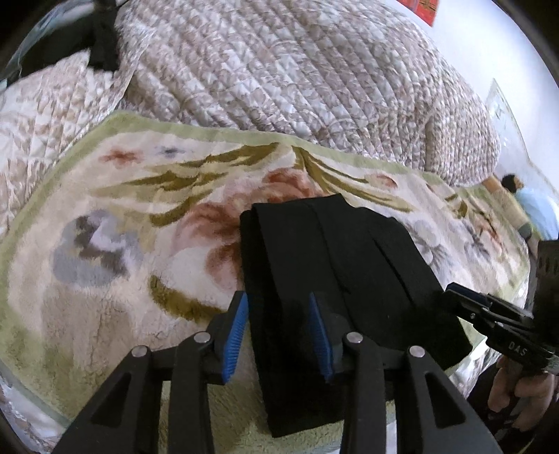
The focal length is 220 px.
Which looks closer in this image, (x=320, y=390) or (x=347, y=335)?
(x=347, y=335)

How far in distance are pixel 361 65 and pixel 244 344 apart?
55.1 centimetres

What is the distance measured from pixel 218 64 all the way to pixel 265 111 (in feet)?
0.49

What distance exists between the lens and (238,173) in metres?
0.27

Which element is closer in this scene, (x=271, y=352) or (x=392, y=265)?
(x=271, y=352)

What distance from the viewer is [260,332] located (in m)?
0.13

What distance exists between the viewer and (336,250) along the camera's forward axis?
0.17 meters

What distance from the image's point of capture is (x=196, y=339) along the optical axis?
0.07m

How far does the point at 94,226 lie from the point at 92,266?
46mm

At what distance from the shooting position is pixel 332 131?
44.1 centimetres

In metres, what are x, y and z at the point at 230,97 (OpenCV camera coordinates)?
(-0.094, -0.289, 0.360)

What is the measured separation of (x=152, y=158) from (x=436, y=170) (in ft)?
2.61

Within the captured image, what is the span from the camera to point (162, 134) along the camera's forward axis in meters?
0.30

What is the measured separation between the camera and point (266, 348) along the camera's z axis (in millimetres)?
121

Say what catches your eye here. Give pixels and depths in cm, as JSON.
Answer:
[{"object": "floral blanket", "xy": [105, 286], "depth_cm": 11.8}]

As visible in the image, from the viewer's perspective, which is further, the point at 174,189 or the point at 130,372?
the point at 174,189

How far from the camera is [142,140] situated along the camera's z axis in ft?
0.87

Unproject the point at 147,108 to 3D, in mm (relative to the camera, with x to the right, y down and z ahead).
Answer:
(-269, -276, 329)
